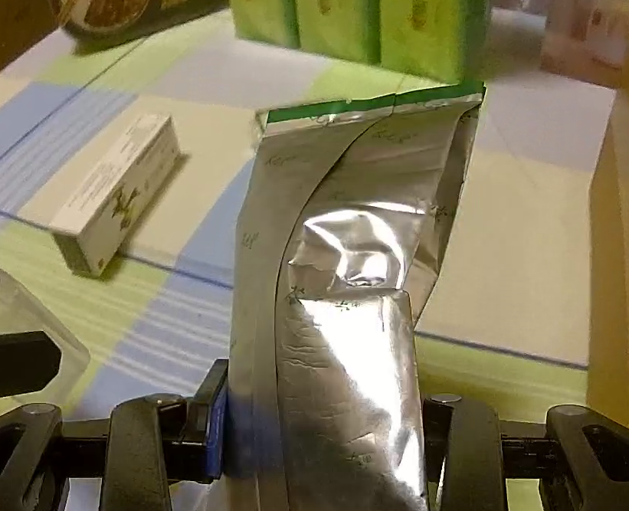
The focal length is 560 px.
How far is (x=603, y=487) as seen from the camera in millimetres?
63

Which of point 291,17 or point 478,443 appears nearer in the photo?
point 478,443

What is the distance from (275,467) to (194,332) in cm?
22.6

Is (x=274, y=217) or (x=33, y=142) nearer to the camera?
(x=274, y=217)

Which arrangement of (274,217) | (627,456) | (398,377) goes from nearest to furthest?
(627,456), (398,377), (274,217)

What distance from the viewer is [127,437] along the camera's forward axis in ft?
0.265

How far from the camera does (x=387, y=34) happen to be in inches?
18.55

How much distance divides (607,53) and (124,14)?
1.581ft

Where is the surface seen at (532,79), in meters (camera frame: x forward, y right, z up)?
(0.477, 0.198, 0.158)

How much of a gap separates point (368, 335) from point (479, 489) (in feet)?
0.124

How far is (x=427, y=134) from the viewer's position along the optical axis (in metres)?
0.131

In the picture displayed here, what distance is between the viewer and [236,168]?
40.7cm

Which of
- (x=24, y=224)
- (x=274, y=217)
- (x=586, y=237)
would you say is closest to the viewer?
(x=274, y=217)

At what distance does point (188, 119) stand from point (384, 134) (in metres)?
0.352

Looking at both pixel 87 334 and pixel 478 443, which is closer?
pixel 478 443

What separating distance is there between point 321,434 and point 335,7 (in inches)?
17.98

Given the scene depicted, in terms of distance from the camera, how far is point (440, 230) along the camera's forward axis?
0.113 meters

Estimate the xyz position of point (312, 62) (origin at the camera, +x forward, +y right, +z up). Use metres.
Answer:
(0.513, -0.002, 0.179)

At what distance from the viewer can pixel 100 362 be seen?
29.8 cm

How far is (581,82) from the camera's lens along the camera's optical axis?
473mm

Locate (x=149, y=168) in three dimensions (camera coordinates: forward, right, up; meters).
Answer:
(0.377, -0.113, 0.059)

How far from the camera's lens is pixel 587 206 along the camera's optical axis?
361 millimetres

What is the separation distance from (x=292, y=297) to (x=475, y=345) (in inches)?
8.33
